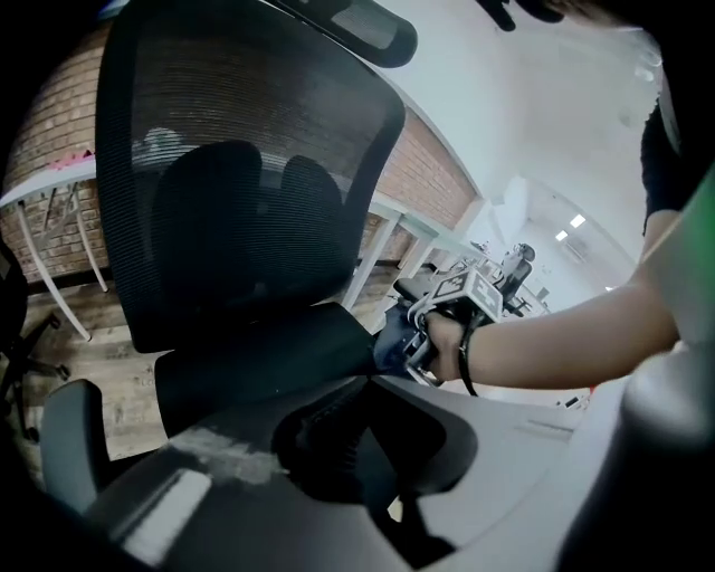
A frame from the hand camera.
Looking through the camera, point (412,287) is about 37.2cm away.
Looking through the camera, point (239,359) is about 26.5cm away.
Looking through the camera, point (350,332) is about 43.5cm away.
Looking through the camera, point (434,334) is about 20.8cm away.
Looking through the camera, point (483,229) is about 241.9cm away.
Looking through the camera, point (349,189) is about 28.4cm away.
